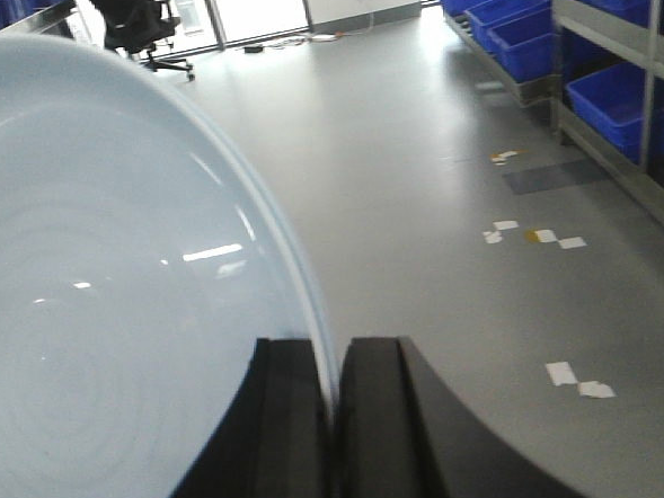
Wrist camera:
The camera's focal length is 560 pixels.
is there a pale bluish-white plate here
Yep.
Need the farther of point column 108, row 127 and point column 582, row 55 from the camera.
point column 582, row 55
For my depth test, please say which of point column 556, row 115 and point column 140, row 272 is the farther object.
point column 556, row 115
